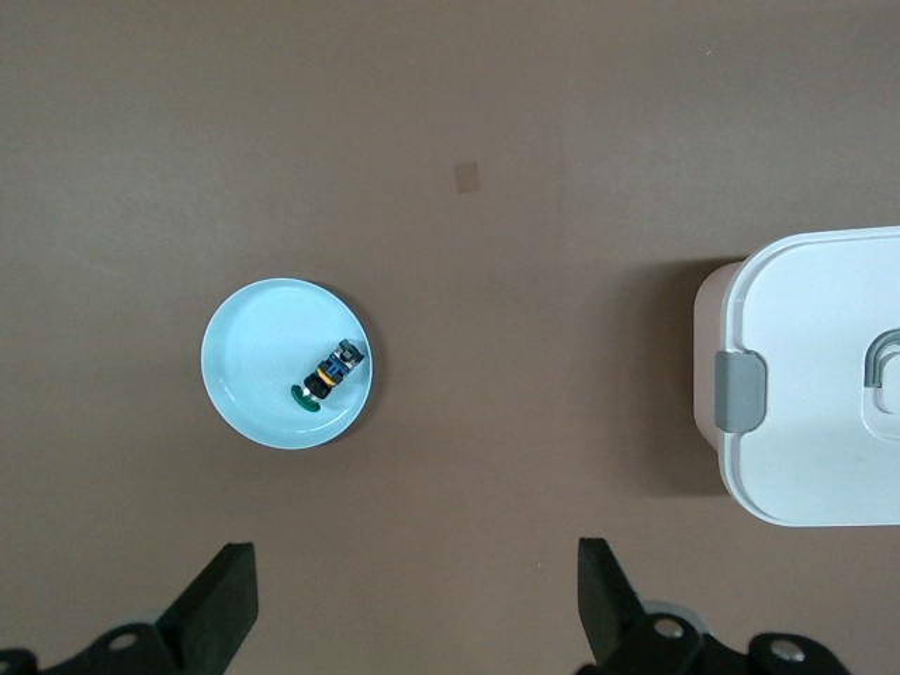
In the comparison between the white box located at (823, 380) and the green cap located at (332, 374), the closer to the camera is the white box.
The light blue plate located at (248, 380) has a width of 185 mm.
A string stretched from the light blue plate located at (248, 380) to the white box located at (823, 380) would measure 542 mm.
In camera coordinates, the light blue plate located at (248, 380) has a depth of 597 mm.
